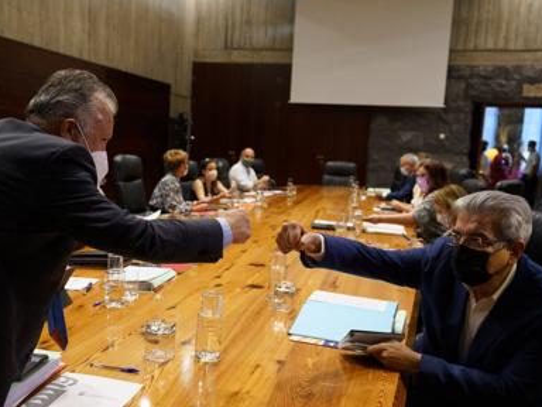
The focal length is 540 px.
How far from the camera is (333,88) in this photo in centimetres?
906

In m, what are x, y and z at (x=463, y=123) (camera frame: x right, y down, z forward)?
(3.05, -1.27, 8.87)

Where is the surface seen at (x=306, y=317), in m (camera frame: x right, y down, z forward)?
(0.12, 0.38, 1.80)

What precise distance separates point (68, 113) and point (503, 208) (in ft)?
4.01

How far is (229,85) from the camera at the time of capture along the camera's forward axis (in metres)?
9.76

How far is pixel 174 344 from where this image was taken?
149 cm

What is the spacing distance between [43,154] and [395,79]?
326 inches

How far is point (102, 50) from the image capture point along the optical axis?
24.1ft

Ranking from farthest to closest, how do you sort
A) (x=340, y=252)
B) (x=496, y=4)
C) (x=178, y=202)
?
(x=496, y=4) > (x=178, y=202) > (x=340, y=252)

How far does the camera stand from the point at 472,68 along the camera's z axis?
8776 mm

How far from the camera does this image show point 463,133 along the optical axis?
8888mm

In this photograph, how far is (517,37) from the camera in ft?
28.4

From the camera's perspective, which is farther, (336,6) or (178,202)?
(336,6)

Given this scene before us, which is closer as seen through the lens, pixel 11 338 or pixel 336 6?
pixel 11 338

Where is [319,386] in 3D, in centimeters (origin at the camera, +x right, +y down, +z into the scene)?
(12, 45, 132)

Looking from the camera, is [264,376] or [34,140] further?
[264,376]

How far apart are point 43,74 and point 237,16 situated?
182 inches

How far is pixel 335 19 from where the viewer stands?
29.4 ft

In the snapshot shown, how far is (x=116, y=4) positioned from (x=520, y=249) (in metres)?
7.27

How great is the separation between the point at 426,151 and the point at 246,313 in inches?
305

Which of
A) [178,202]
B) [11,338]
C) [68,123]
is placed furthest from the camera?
[178,202]

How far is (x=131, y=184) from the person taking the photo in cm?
456

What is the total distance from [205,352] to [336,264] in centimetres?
62
